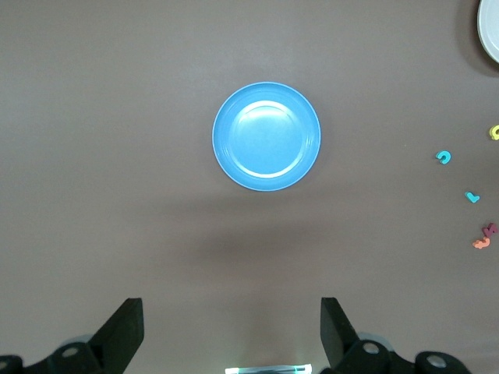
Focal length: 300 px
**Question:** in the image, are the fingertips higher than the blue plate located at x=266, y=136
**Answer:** Nope.

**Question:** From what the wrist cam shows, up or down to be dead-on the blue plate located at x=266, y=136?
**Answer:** Up.

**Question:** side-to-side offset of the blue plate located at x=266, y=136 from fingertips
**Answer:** Right by 3.7 cm.

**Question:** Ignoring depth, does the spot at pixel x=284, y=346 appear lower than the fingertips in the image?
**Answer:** Yep.

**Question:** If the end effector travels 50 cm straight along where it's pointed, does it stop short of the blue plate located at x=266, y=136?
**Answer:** Nope.

